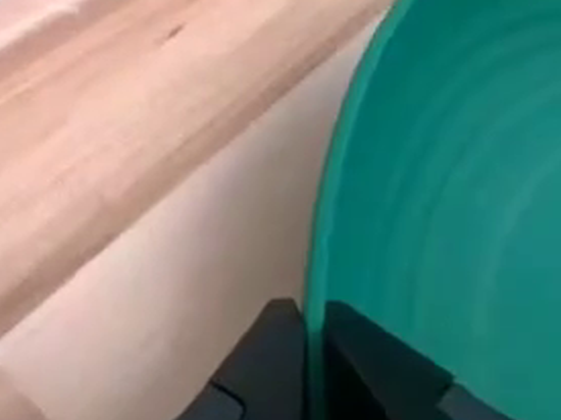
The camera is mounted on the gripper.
Ranking the spot at pixel (496, 370) and the spot at pixel (300, 333) by depth, the farther comes out as the spot at pixel (496, 370).
In this image, the depth of the spot at pixel (294, 215) is roughly 5 inches.
The spot at pixel (480, 54) has a depth from the camera of 6 inches.
Measured from the camera, the closer of the spot at pixel (321, 378) and the spot at pixel (123, 74) is the spot at pixel (321, 378).
Relative to the camera, the spot at pixel (68, 372) sits at a depth of 4 inches.
